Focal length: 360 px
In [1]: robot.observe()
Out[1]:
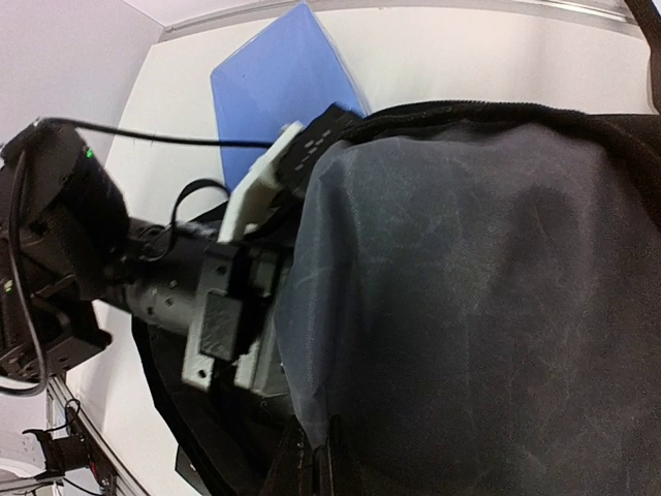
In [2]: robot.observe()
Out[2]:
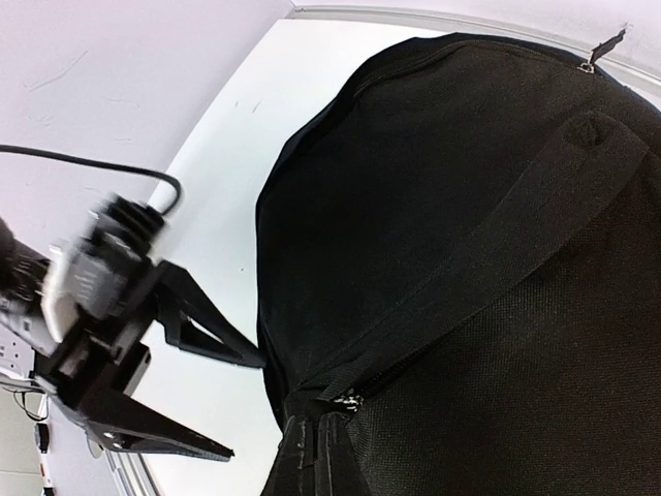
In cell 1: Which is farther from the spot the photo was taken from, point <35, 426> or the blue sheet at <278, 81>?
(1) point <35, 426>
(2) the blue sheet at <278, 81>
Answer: (1) point <35, 426>
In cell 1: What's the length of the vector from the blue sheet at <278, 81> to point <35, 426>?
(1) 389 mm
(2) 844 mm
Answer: (2) 844 mm
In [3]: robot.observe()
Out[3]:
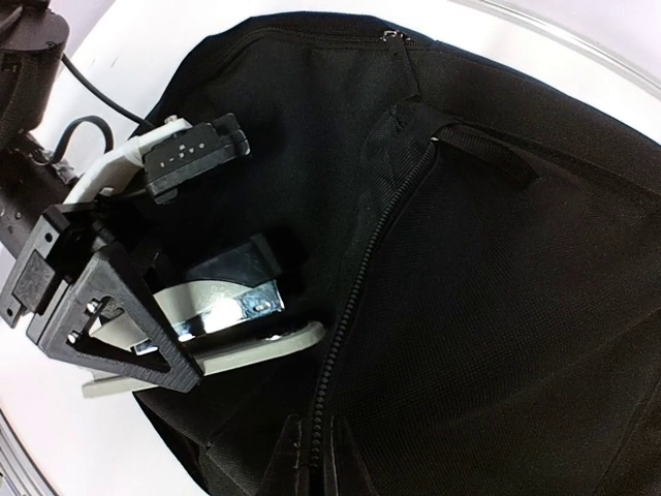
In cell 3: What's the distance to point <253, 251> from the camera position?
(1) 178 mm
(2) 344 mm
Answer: (1) 178 mm
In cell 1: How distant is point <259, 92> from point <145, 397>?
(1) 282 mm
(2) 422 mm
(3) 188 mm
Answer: (2) 422 mm
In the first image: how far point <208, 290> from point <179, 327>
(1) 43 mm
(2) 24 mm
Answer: (1) 43 mm
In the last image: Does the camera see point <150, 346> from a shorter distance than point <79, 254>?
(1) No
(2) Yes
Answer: (1) No
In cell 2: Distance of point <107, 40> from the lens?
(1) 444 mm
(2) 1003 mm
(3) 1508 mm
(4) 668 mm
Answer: (1) 444 mm
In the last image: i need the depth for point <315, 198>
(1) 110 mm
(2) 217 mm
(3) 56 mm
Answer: (2) 217 mm
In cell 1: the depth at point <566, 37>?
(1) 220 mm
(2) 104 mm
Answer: (1) 220 mm
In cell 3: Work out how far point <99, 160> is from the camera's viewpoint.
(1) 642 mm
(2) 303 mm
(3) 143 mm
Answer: (3) 143 mm
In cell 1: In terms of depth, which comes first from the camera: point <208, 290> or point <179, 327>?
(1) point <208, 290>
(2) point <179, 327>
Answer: (1) point <208, 290>
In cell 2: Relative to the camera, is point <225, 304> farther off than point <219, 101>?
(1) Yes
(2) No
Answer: (2) No
